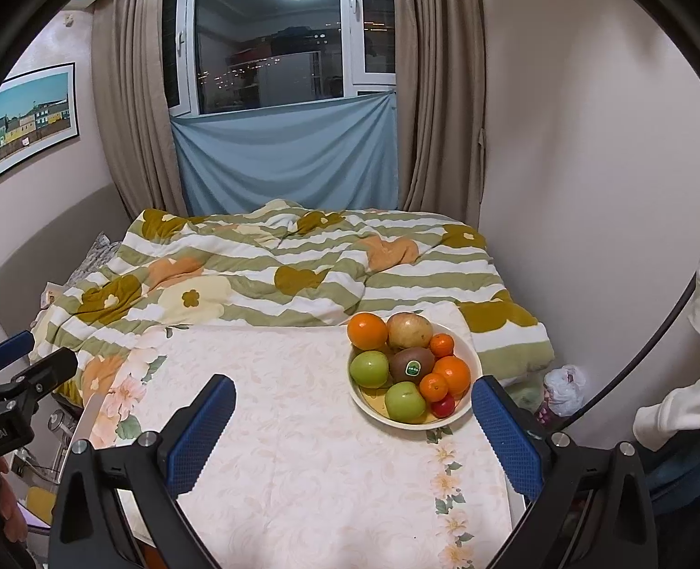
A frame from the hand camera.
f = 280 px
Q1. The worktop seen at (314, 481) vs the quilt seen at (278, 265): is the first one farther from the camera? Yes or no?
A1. no

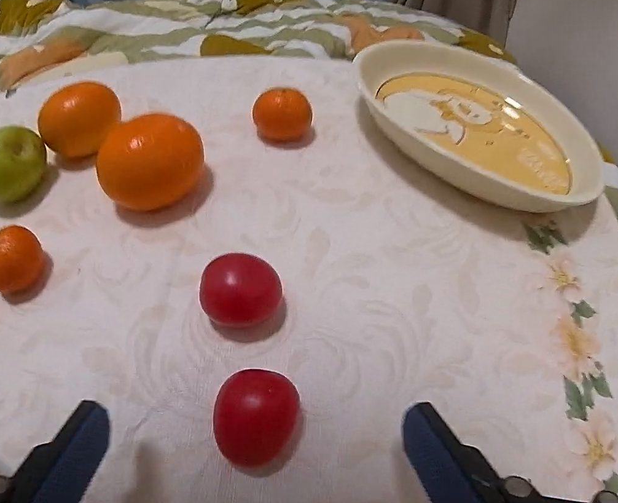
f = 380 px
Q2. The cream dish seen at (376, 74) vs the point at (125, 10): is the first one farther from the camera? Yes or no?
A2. no

